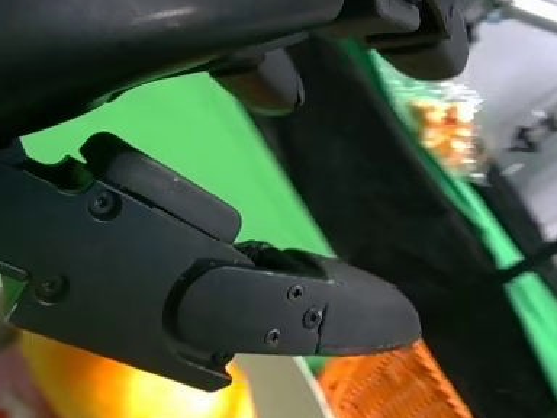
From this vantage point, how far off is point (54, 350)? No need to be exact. 202 millimetres.
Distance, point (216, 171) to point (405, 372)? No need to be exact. 256 millimetres.
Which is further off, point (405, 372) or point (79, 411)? Point (405, 372).
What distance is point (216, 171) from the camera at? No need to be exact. 566 millimetres.
